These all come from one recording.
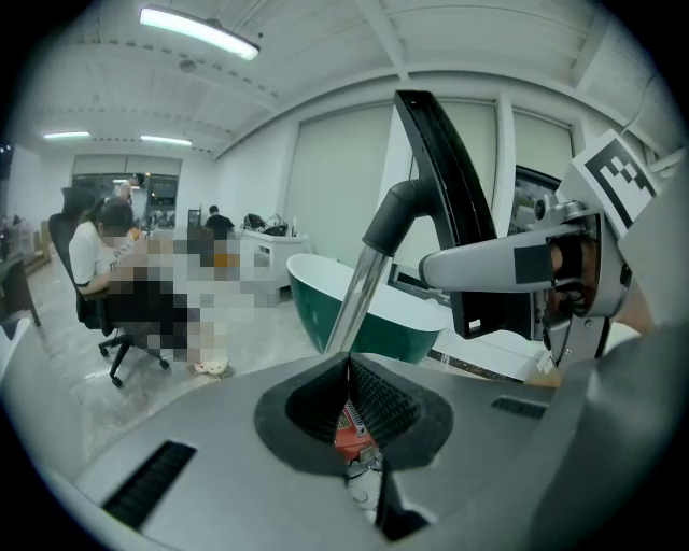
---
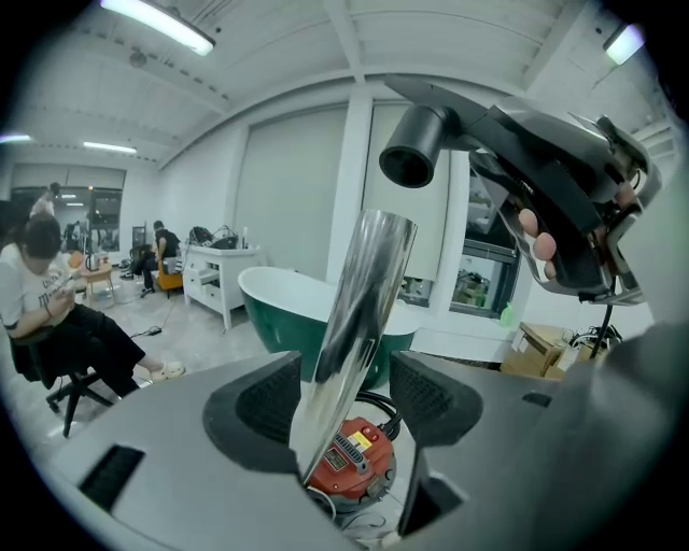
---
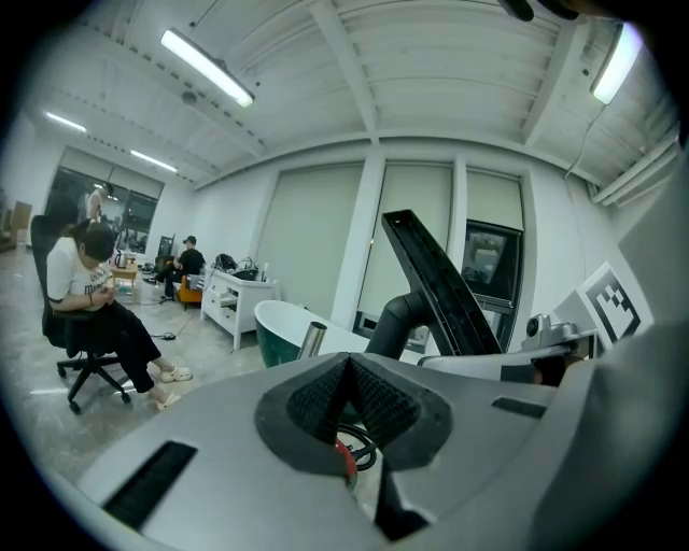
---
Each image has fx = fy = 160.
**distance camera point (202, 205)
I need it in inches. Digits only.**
122.4

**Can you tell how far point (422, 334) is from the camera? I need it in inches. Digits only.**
61.1

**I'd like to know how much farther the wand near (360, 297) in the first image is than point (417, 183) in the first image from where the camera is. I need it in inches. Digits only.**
1.6

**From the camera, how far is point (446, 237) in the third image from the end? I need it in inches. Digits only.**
4.8

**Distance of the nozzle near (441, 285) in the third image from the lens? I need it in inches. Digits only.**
5.8

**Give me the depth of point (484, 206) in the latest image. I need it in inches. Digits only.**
52.8

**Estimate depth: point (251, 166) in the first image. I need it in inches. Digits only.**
94.3

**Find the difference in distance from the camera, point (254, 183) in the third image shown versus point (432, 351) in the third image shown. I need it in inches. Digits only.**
44.3

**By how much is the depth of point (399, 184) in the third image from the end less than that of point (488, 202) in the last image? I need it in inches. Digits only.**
46.9

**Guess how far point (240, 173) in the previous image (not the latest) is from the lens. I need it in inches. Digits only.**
70.2

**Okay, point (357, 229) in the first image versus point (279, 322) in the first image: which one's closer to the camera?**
point (279, 322) in the first image

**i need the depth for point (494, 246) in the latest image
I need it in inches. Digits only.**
52.1

